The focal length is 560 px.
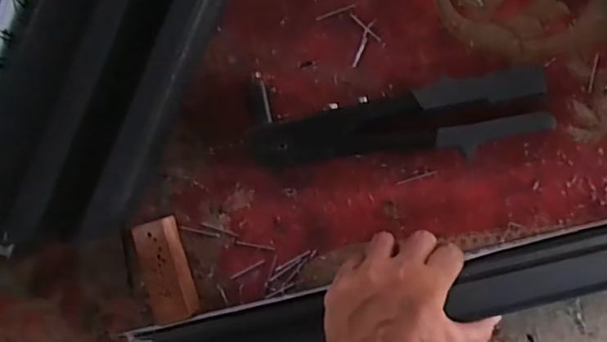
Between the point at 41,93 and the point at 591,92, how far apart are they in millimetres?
463

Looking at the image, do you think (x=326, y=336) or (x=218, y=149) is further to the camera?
(x=218, y=149)

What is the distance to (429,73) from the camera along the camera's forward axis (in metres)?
0.48

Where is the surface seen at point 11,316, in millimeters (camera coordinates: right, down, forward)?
(-266, 133, 509)

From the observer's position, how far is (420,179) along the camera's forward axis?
490 millimetres

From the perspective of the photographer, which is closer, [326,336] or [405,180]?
[326,336]

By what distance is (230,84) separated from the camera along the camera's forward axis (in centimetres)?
49.3

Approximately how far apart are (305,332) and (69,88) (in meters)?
0.29

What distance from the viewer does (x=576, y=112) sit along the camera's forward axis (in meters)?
0.48

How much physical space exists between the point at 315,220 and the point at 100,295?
0.21m

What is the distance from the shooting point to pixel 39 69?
45.8cm

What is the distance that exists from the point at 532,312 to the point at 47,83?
0.46m

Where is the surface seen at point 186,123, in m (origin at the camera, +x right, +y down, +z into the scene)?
(-0.102, -0.042, 0.489)

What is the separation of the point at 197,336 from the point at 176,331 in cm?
1.9

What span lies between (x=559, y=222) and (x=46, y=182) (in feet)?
1.44

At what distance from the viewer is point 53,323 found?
51.1 centimetres

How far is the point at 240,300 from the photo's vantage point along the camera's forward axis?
1.643ft

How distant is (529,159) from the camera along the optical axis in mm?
480

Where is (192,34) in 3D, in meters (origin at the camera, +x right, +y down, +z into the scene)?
(-0.096, -0.118, 0.483)

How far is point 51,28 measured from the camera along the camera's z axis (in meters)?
0.46
